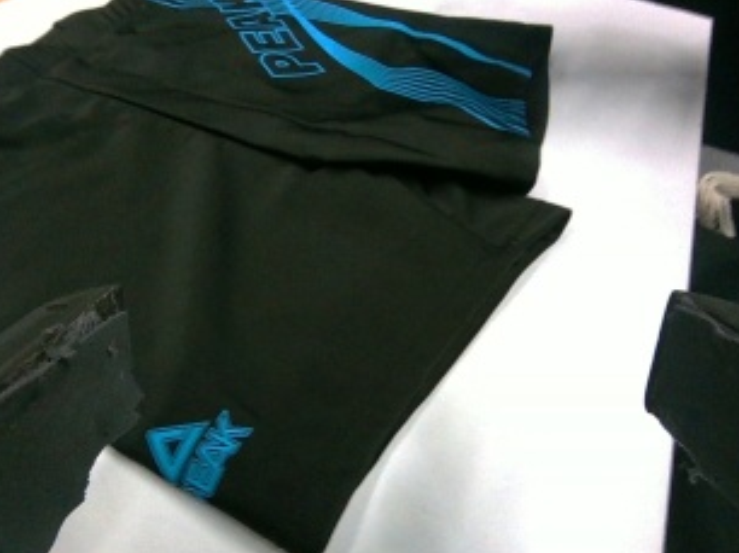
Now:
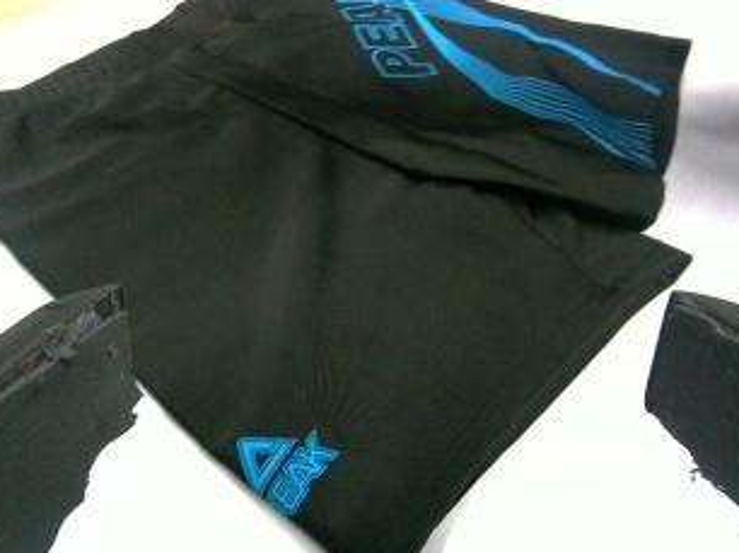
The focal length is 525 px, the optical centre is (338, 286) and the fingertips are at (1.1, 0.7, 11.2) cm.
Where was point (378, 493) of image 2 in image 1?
[294, 461]
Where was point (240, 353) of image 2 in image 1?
[145, 349]
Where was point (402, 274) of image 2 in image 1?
[303, 255]
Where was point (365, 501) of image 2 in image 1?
[282, 470]
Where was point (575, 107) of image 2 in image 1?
[456, 90]
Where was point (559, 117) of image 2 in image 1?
[441, 99]
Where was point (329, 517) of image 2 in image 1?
[247, 491]
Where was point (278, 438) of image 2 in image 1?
[189, 424]
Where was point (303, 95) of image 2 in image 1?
[192, 99]
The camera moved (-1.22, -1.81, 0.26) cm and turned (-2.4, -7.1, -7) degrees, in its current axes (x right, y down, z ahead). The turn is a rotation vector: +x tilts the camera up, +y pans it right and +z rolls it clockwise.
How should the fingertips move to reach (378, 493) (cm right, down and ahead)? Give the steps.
In image 1: (294, 461)
Lens distortion: small
Without the rotation = (294, 461) rotated by (2.4, 7.1, 7) degrees = (340, 434)
Shift in y = 434 − 493 = -59 px
Pixels from centre = 434 − 286 = 148 px
Depth = (focal length × move down − pixels from centre × move ahead) ÷ shift = (525 × (-1.81) − 148 × 0.26) ÷ (-59) = (-950.25 − 38.48) ÷ (-59) = -988.73 ÷ (-59) = 16.8 cm
Right of the camera = (x − centre x) × depth ÷ focal length = (378 − 338) × 16.8 ÷ 525 = 1.3 cm
Down from the camera = (y − centre y) × depth ÷ focal length = (493 − 286) × 16.8 ÷ 525 = 6.6 cm
Offset = (right, down, depth) − fingertips = (1.3, 6.6, 16.8) − (1.1, 0.7, 11.2) = (0.2, 5.9, 5.6) cm
If I closed now, would that point be between the fingertips? no
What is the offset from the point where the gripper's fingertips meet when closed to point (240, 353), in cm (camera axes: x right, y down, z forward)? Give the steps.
In image 1: (145, 349)
Lens distortion: small
Without the rotation = (145, 349) rotated by (2.4, 7.1, 7) degrees = (212, 306)
Shift in y = 306 − 353 = -47 px
Pixels from centre = 306 − 286 = 20 px
Depth = (focal length × move down − pixels from centre × move ahead) ÷ shift = (525 × (-1.81) − 20 × 0.26) ÷ (-47) = (-950.25 − 5.2) ÷ (-47) = -955.45 ÷ (-47) = 20.3 cm
Right of the camera = (x − centre x) × depth ÷ focal length = (240 − 338) × 20.3 ÷ 525 = -3.8 cm
Down from the camera = (y − centre y) × depth ÷ focal length = (353 − 286) × 20.3 ÷ 525 = 2.6 cm
Offset = (right, down, depth) − fingertips = (-3.8, 2.6, 20.3) − (1.1, 0.7, 11.2) = (-4.9, 1.9, 9.1) cm
If I closed now, would that point be between the fingertips? no
